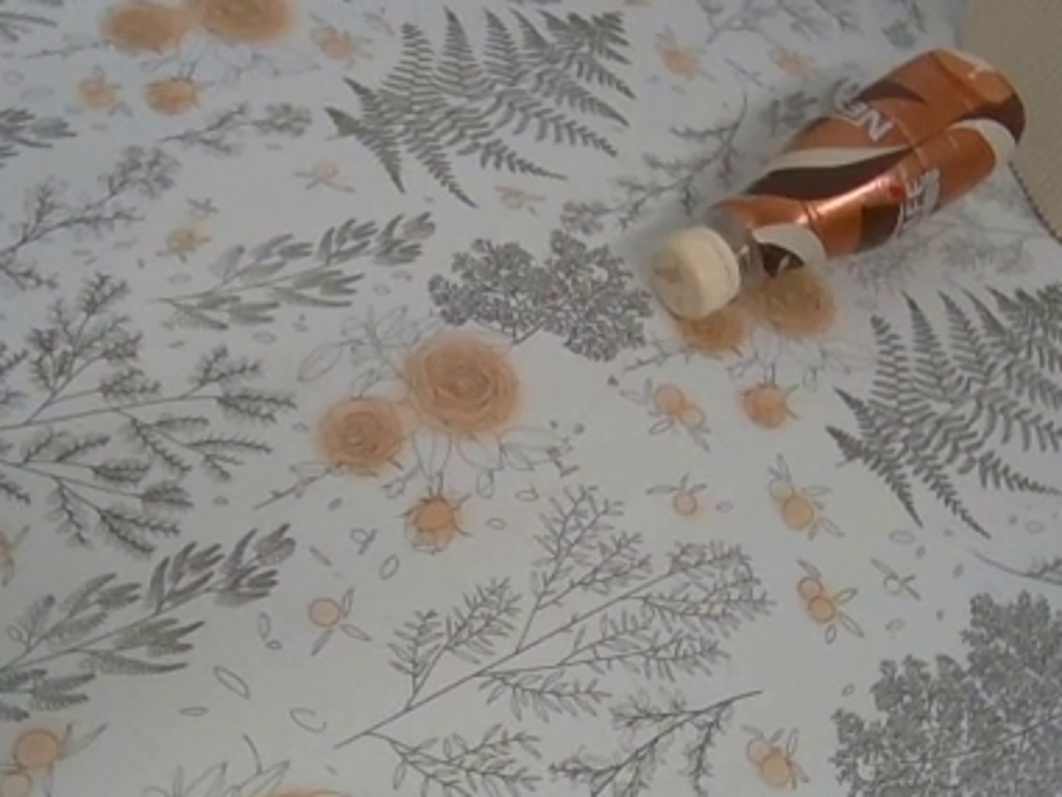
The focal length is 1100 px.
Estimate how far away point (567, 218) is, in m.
0.434
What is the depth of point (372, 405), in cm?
37.6
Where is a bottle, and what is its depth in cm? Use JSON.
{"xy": [924, 137], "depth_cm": 41.5}
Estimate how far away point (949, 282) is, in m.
0.466
